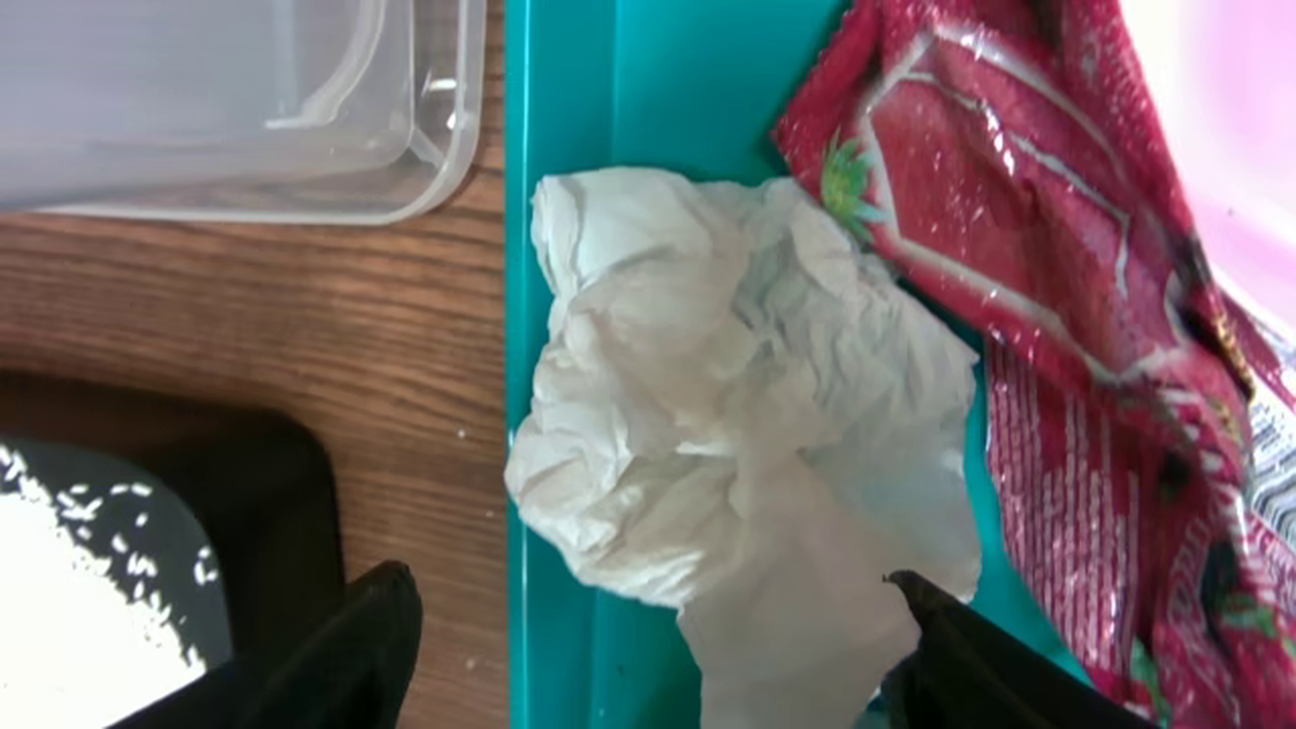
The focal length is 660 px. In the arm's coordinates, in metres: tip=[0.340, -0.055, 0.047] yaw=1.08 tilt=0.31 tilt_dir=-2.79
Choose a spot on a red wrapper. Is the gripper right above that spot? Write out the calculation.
Red wrapper: pixel (968, 132)
Spot straight below the gripper: (660, 559)
Error right in the image ~ 0.042 m
Error up in the image ~ 0.066 m
Image right, in the arm's axes = (cos(yaw), sin(yaw)) = (cos(1.08), sin(1.08)) = (0.471, 0.882)
Image up, in the arm's axes = (-sin(yaw), cos(yaw)) = (-0.882, 0.471)
Move = error right * image right + error up * image up = 0.042 * (0.471, 0.882) + 0.066 * (-0.882, 0.471) = (-0.038, 0.068) m
New position = tip + move = (0.340, -0.055) + (-0.038, 0.068) = (0.302, 0.013) m
Length of the move = sqrt((-0.038)**2 + 0.068**2) = 0.078 m
Lined up (within 0.02 m)? 0.078 >= 0.02, so no
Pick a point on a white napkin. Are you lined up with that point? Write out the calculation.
White napkin: pixel (736, 472)
Spot straight below the gripper: (660, 559)
Error right in the image ~ 0.010 m
Error up in the image ~ 0.015 m
Image right, in the arm's axes = (cos(yaw), sin(yaw)) = (cos(1.08), sin(1.08)) = (0.471, 0.882)
Image up, in the arm's axes = (-sin(yaw), cos(yaw)) = (-0.882, 0.471)
Move = error right * image right + error up * image up = 0.010 * (0.471, 0.882) + 0.015 * (-0.882, 0.471) = (-0.009, 0.016) m
New position = tip + move = (0.340, -0.055) + (-0.009, 0.016) = (0.331, -0.039) m
Length of the move = sqrt((-0.009)**2 + 0.016**2) = 0.018 m
Lined up (within 0.02 m)? 0.018 < 0.02, so yes
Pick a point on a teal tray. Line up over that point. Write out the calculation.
Teal tray: pixel (651, 84)
Spot straight below the gripper: (660, 559)
Error right in the image ~ -0.012 m
Error up in the image ~ 0.078 m
Image right, in the arm's axes = (cos(yaw), sin(yaw)) = (cos(1.08), sin(1.08)) = (0.471, 0.882)
Image up, in the arm's axes = (-sin(yaw), cos(yaw)) = (-0.882, 0.471)
Move = error right * image right + error up * image up = -0.012 * (0.471, 0.882) + 0.078 * (-0.882, 0.471) = (-0.074, 0.026) m
New position = tip + move = (0.340, -0.055) + (-0.074, 0.026) = (0.266, -0.029) m
Length of the move = sqrt((-0.074)**2 + 0.026**2) = 0.078 m
Lined up before moving (within 0.02 m)? 0.078 >= 0.02, so no
